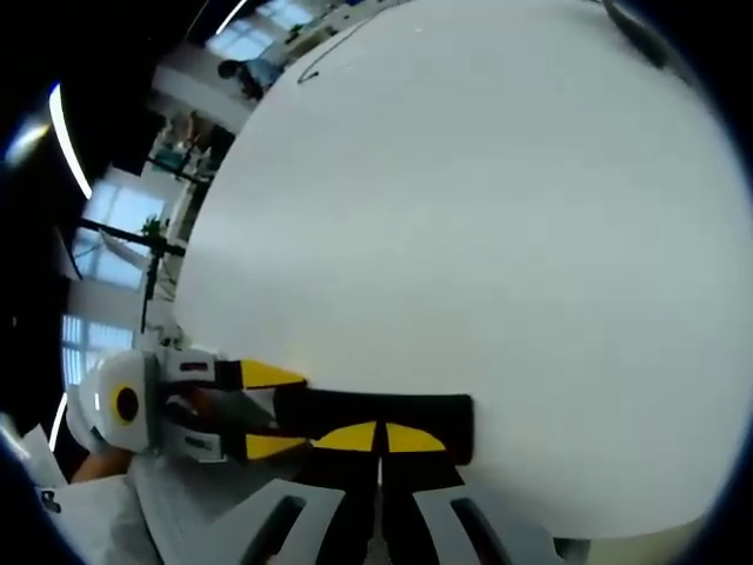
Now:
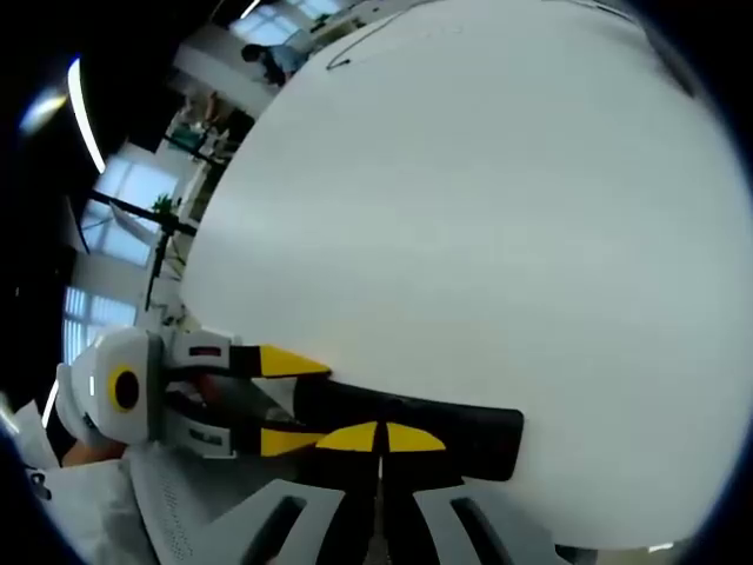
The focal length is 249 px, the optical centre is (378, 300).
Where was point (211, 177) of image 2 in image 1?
[196, 196]
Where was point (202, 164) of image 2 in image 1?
[187, 183]
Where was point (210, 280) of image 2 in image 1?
[200, 299]
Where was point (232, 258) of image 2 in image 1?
[219, 276]
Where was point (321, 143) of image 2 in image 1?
[295, 157]
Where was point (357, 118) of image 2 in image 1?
[327, 129]
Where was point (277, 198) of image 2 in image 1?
[256, 214]
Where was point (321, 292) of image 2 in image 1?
[300, 302]
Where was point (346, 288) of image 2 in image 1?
[322, 297]
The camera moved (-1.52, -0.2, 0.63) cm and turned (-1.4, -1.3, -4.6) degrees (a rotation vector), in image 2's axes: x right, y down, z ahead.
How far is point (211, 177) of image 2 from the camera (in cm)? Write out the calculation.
Match in image 1: (196, 196)
Lens distortion: too large to triangulate
Depth ≈ 153.2 cm
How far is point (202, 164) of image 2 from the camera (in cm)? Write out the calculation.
Match in image 1: (187, 183)
Lens distortion: too large to triangulate
Depth ≈ 142.9 cm
